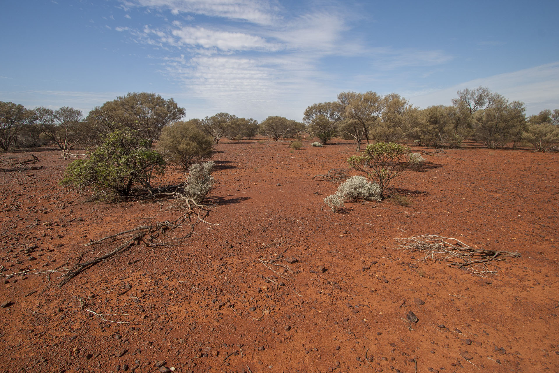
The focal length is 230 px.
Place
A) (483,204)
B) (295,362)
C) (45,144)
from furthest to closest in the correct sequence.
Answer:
(45,144) > (483,204) > (295,362)

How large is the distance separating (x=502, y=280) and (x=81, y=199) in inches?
384

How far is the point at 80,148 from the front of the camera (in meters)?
21.0

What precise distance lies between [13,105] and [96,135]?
23655 millimetres

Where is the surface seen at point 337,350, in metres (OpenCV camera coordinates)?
(0.60, 1.72, 2.46)

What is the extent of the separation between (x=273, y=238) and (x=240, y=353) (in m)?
2.46

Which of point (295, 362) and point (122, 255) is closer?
point (295, 362)

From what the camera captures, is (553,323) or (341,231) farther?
(341,231)

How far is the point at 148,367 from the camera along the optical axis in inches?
87.9

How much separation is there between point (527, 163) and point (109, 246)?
17.9m

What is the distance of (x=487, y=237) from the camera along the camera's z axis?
463cm

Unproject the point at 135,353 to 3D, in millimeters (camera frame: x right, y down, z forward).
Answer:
(-1451, 1684, 2365)

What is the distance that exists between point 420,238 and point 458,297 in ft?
5.43

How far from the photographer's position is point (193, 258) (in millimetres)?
4043

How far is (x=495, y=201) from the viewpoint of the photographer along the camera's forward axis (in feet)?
21.8

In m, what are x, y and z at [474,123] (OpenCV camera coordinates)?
(17.92, -5.83, 21.64)

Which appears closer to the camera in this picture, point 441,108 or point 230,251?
point 230,251

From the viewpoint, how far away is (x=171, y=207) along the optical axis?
6.30 meters

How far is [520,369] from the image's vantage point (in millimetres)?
2213

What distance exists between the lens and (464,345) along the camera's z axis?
2484 mm

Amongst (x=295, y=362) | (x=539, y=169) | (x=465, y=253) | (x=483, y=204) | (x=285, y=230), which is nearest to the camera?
(x=295, y=362)

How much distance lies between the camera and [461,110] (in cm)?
2280

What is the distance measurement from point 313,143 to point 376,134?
7.28 m
